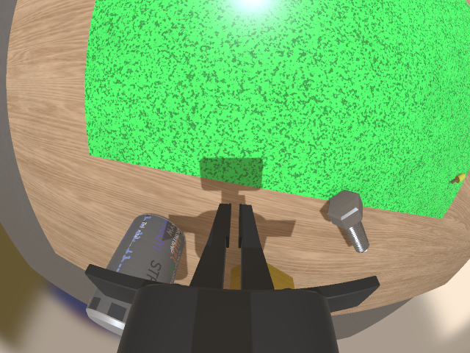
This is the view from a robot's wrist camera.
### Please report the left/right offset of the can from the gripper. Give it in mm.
Left 78 mm.

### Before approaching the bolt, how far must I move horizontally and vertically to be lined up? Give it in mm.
Right 97 mm / down 26 mm.

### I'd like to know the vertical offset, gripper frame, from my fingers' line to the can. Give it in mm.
Down 54 mm.

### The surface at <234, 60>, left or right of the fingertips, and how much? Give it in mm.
Left 2 mm.

